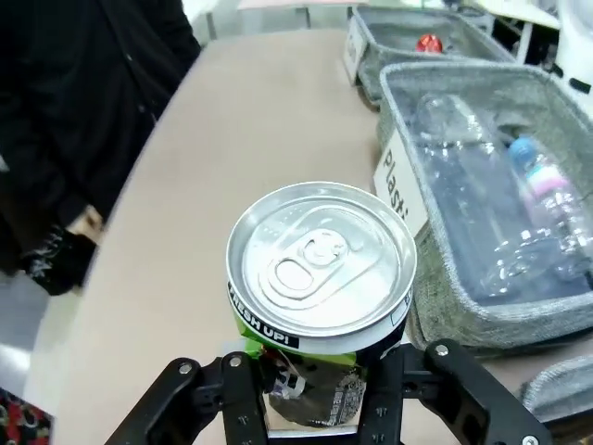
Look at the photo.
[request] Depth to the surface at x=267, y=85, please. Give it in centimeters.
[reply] 50.9 cm.
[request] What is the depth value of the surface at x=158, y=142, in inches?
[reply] 17.3 in.
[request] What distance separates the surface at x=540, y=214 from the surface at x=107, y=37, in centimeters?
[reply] 68.7 cm.
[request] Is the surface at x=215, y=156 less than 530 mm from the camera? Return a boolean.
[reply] True
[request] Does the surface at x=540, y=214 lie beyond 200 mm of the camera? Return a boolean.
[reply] True
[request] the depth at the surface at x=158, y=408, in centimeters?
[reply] 8.0 cm.
